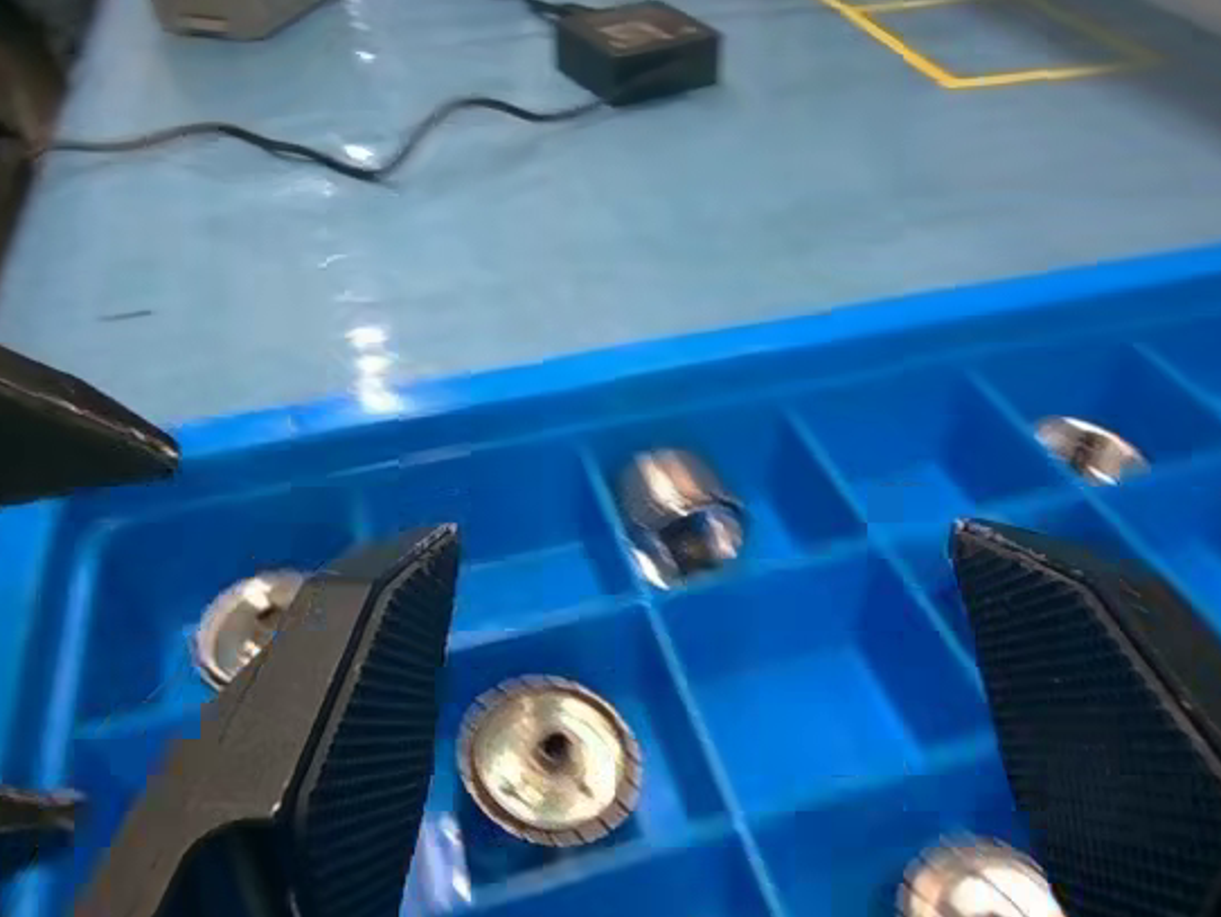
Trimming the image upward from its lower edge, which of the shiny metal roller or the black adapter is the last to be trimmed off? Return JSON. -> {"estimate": "the black adapter"}
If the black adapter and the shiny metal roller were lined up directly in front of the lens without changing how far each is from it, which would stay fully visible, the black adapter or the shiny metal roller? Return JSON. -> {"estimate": "the shiny metal roller"}
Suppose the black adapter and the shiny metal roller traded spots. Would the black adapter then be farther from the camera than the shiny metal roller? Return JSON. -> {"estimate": "no"}
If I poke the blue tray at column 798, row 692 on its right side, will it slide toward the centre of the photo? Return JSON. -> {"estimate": "yes"}
